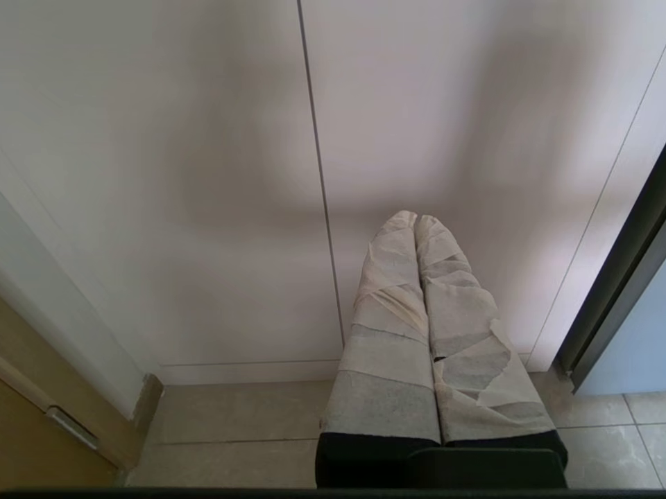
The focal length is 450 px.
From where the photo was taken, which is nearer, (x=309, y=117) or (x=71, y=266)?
(x=309, y=117)

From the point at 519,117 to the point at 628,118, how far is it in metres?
0.163

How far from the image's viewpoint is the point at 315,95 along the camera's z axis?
61.0 cm

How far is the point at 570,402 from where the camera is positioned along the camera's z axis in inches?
42.83

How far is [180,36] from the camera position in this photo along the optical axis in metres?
0.557

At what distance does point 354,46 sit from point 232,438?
3.163ft

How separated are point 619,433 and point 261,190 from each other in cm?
101.5

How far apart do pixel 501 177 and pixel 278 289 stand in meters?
0.477

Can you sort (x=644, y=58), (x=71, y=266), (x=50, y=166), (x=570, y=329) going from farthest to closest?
1. (x=570, y=329)
2. (x=71, y=266)
3. (x=50, y=166)
4. (x=644, y=58)

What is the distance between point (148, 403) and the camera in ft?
3.826

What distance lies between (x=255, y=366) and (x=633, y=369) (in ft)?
2.976

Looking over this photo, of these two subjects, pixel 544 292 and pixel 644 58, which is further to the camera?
pixel 544 292

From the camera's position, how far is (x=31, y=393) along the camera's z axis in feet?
2.610

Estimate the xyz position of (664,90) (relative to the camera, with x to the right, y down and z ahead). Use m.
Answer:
(0.460, -0.222, 0.584)

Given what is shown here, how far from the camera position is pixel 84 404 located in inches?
35.99

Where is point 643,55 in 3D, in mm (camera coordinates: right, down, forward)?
(403, -253, 550)

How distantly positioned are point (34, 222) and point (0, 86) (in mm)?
248

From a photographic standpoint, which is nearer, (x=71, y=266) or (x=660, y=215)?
(x=660, y=215)

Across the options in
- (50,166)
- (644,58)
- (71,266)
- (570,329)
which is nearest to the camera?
(644,58)

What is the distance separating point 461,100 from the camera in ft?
1.990

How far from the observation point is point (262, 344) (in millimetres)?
1075

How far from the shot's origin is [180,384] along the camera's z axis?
1226mm

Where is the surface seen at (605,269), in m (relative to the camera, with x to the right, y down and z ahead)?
(0.568, 0.040, 0.890)
